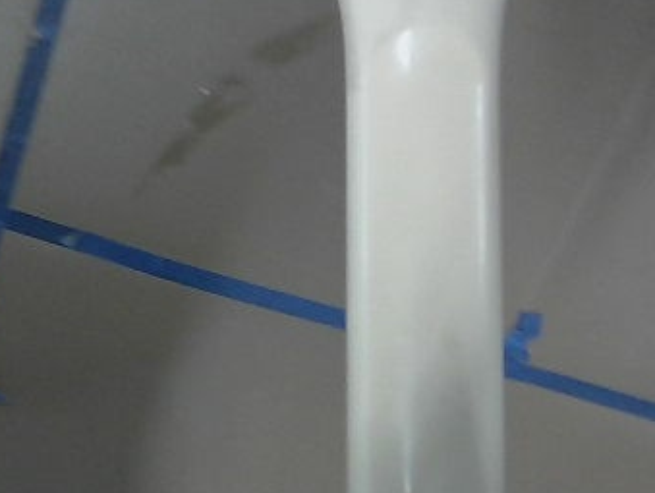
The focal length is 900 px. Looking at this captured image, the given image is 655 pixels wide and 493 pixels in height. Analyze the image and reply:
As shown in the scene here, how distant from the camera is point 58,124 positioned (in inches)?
14.08

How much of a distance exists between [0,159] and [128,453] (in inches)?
5.80

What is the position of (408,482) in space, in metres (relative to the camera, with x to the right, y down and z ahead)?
(0.012, 0.036, 0.136)

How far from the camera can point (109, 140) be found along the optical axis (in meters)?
0.361

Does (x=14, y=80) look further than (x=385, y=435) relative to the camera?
Yes

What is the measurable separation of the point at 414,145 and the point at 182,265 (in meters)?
0.260

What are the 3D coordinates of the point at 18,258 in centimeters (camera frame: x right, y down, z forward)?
(-12.9, 0.5, 37.8)

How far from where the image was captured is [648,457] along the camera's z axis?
439 millimetres

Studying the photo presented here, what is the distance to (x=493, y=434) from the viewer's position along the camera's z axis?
14.0 cm

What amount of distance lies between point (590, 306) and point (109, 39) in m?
0.235

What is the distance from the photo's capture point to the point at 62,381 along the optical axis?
402mm

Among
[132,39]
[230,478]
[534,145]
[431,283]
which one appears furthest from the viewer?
[230,478]

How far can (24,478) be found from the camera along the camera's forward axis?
0.420 m

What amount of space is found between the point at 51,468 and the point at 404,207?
334mm

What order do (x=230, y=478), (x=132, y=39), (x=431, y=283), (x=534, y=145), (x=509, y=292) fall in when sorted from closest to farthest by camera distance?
(x=431, y=283)
(x=132, y=39)
(x=534, y=145)
(x=509, y=292)
(x=230, y=478)

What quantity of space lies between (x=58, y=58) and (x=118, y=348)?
0.419ft

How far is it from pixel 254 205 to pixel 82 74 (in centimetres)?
8.5

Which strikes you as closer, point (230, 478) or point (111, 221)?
point (111, 221)

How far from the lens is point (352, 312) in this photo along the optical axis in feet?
0.465

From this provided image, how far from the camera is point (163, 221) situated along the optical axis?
0.376 meters

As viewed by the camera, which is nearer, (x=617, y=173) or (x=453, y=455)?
(x=453, y=455)

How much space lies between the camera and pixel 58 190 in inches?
14.50

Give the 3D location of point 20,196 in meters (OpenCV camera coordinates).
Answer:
(-0.125, -0.020, 0.368)
